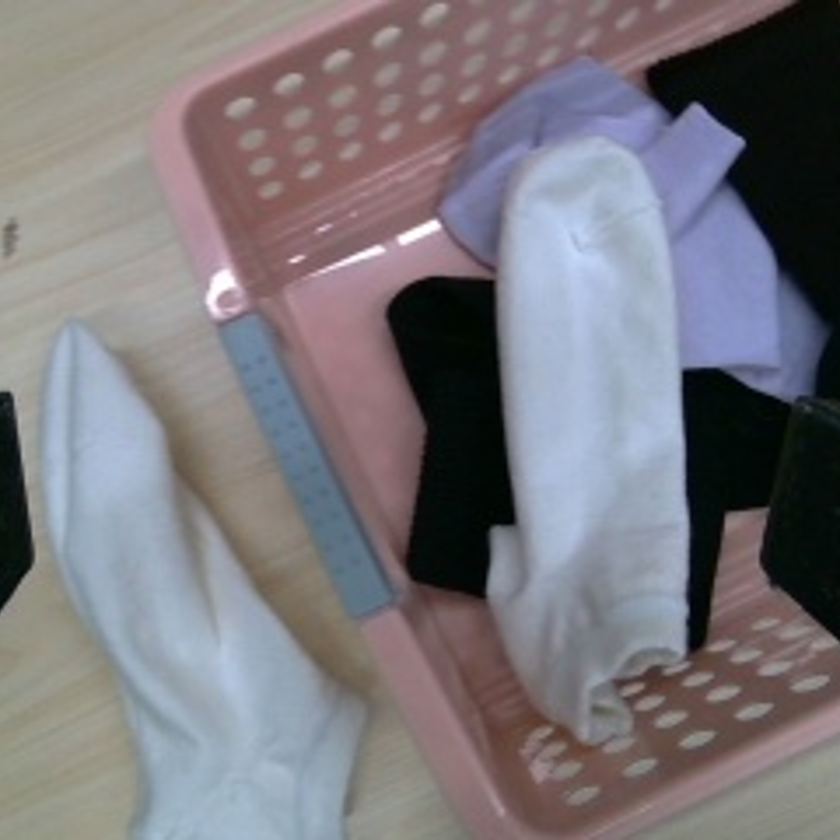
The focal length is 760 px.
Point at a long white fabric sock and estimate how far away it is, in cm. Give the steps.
Position in the image: (586, 586)
Endpoints: (582, 740), (601, 138)
Span in the image = sqrt((601 - 582)**2 + (740 - 138)**2) = 602 px
Physical span ~ 17.1 cm
Distance = focal length * physical span / span in the image = 760 * 17.1 / 602 = 21.6 cm
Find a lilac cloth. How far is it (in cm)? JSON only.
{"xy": [750, 330], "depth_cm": 24.4}
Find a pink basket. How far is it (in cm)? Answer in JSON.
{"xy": [306, 141], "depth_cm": 24.2}
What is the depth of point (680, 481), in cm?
20.6
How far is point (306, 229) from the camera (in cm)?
27.5
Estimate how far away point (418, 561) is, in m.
0.240
